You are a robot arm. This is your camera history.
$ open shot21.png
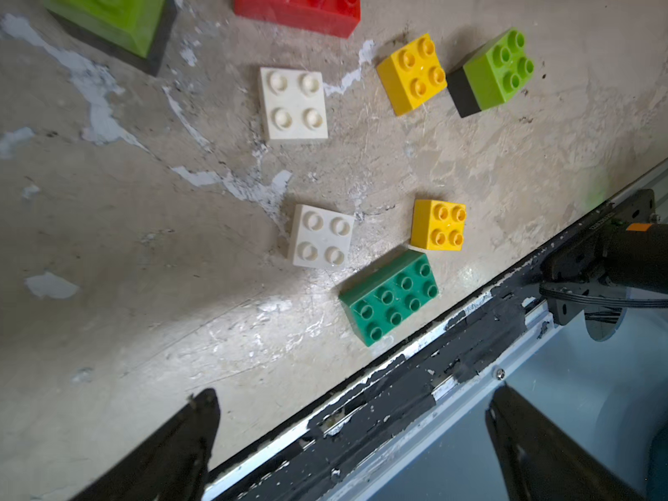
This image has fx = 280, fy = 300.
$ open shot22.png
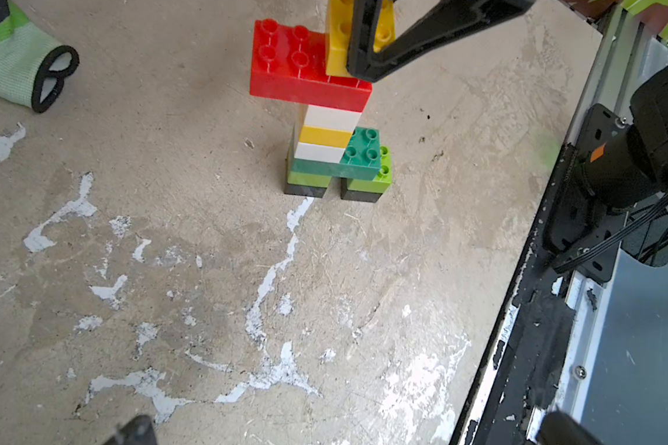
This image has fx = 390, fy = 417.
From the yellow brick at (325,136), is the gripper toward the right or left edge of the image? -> right
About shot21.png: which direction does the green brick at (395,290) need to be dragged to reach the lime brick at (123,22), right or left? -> left
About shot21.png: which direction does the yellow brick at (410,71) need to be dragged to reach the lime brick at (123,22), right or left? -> left
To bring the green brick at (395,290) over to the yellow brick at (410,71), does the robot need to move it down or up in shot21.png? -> up
